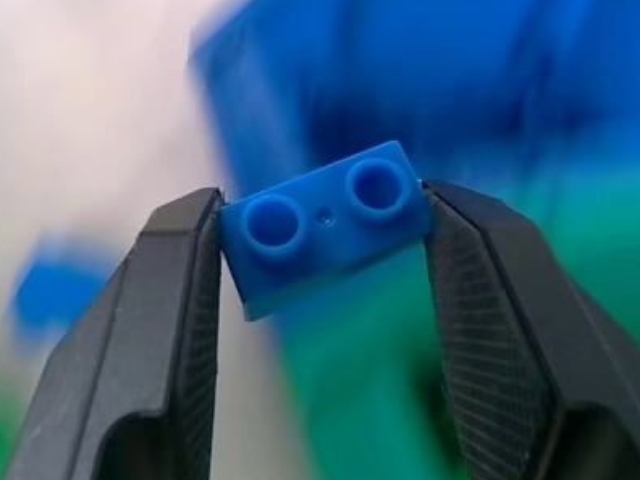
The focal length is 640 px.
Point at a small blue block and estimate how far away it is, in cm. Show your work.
Pixel: (357, 209)
Opposite edges: (230, 267), (414, 176)
Size in the image = √((414 - 230)² + (267 - 176)²) = 205 px
True size ≈ 3.1 cm
Depth = focal length · true size / size in the image = 640 · 3.1 / 205 = 9.7 cm
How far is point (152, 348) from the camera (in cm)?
6.3
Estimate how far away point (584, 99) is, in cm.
26.1
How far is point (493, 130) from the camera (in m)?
0.269
